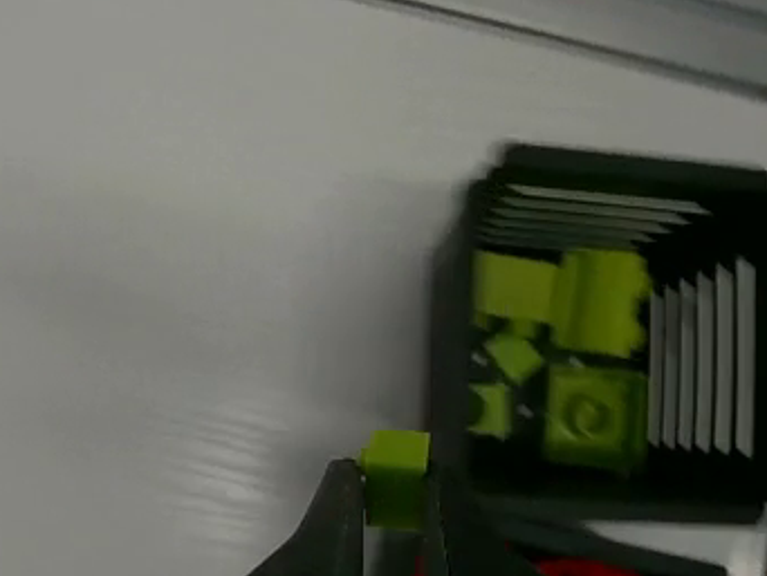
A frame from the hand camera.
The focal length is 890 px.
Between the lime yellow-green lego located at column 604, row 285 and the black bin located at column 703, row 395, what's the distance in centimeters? 4.3
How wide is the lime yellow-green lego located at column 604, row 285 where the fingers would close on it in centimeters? 2.6
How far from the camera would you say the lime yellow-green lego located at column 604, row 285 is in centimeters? 26.5
